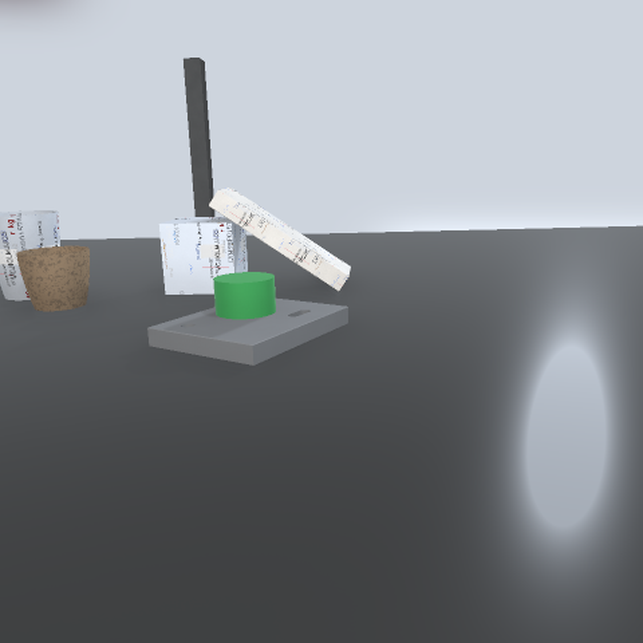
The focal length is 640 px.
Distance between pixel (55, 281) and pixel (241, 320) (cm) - 17.3 centimetres
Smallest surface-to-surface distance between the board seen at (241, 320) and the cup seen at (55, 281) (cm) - 12.7 centimetres
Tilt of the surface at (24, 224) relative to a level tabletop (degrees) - 88°
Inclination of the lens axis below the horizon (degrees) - 14°
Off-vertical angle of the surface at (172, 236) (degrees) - 0°
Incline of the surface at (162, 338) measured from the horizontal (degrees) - 89°
